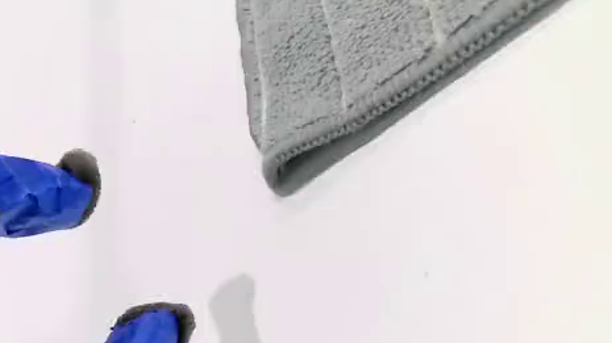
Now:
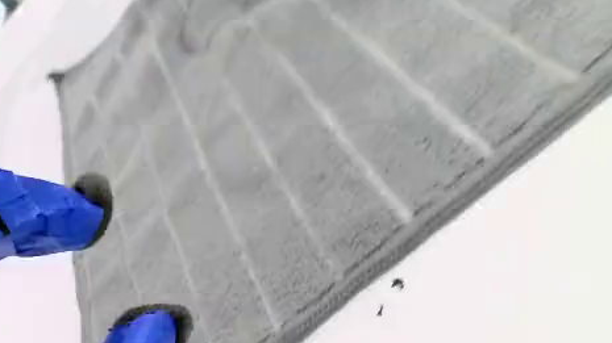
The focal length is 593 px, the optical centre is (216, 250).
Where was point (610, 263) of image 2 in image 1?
out of view
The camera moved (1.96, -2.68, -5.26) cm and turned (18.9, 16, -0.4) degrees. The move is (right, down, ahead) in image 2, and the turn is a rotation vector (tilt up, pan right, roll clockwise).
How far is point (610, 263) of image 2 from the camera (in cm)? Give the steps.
Match in image 1: out of view, so can't triangulate
Depth ~ 12.6 cm
